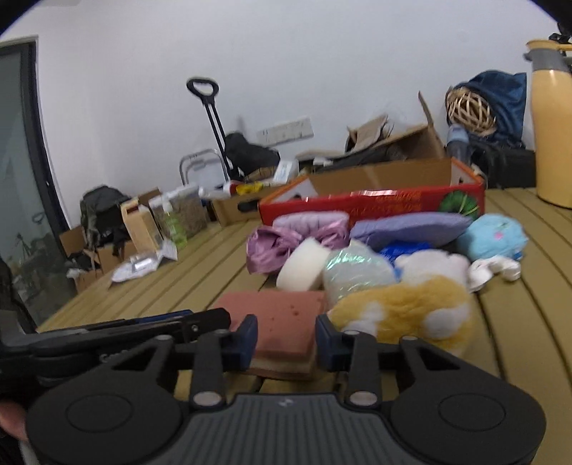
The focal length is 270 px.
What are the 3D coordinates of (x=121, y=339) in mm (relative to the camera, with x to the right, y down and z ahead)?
(-86, 42, 114)

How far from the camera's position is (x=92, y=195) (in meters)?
1.324

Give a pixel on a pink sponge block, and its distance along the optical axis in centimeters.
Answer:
[282,315], 19.8 centimeters

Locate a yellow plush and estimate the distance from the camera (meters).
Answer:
(404, 311), 0.143 meters

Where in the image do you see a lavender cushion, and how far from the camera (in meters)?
(408, 229), 0.253 meters

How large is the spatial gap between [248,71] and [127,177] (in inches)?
41.19

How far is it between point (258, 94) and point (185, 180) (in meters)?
0.623

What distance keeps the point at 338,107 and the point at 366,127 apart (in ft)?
0.958

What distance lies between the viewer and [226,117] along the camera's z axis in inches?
43.89

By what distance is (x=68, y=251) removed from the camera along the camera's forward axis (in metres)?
1.306

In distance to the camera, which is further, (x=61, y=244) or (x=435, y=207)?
(x=61, y=244)

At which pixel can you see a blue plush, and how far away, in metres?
(493, 236), 0.211 metres

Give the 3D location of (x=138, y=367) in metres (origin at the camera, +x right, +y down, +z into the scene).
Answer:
(-0.050, 0.037, 0.074)

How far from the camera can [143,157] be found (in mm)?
1350

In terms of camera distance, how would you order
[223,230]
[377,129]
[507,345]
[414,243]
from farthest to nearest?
[377,129] > [223,230] > [414,243] > [507,345]

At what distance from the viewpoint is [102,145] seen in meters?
1.396

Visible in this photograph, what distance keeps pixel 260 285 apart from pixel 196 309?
0.086 meters

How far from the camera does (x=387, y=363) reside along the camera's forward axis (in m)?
0.085

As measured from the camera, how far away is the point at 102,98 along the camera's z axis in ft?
4.002

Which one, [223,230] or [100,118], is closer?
[223,230]

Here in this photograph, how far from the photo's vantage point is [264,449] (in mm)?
41
